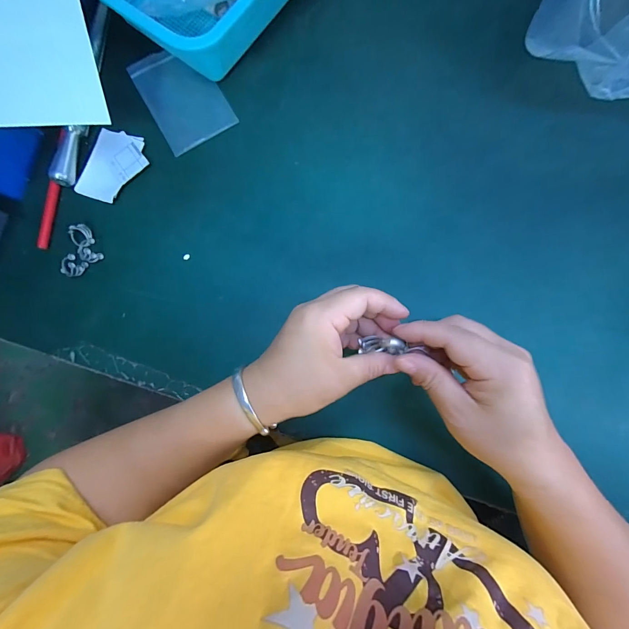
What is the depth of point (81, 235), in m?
0.329
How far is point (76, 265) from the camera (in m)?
0.326
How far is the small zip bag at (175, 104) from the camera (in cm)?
35.4
